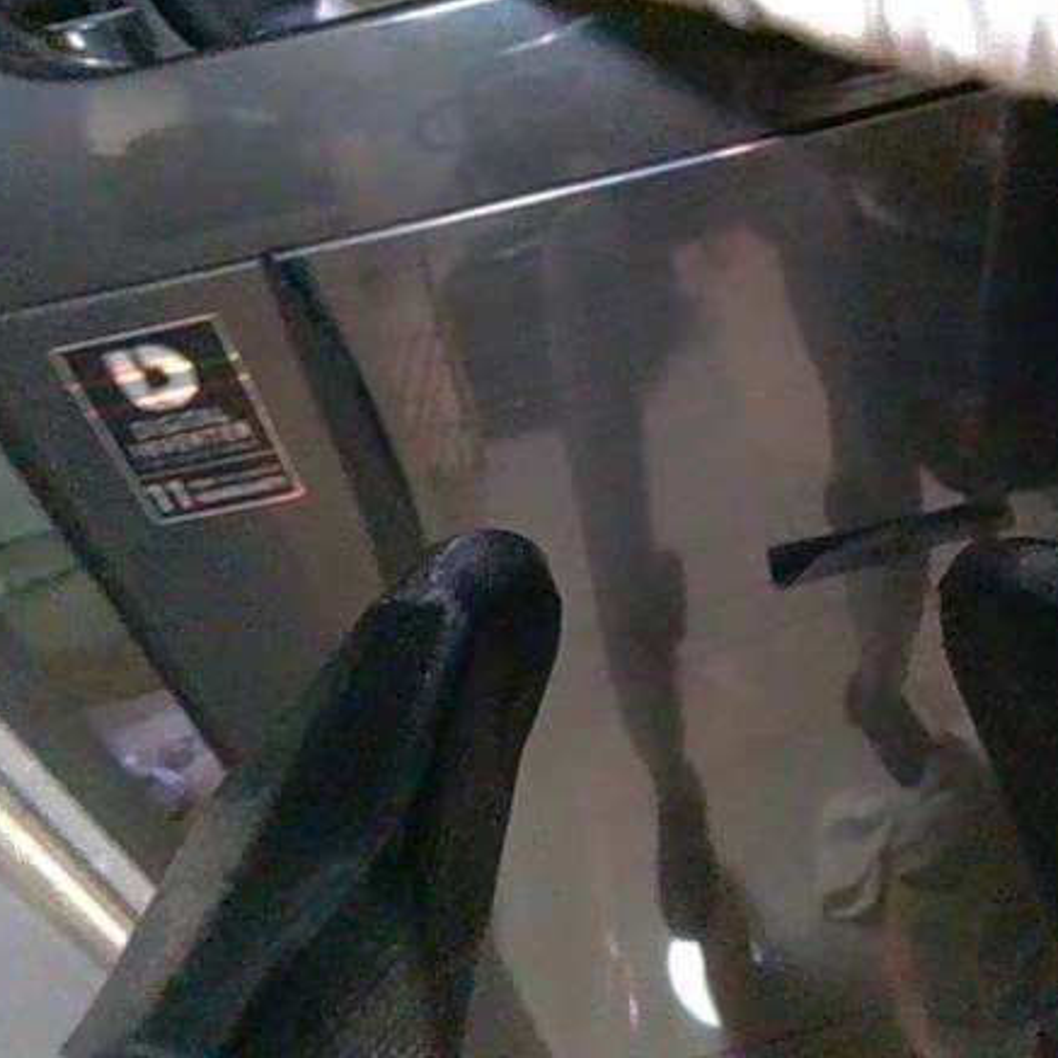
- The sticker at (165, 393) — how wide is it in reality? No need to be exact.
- Just about 4 cm.
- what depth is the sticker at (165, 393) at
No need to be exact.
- Its depth is about 26 cm.
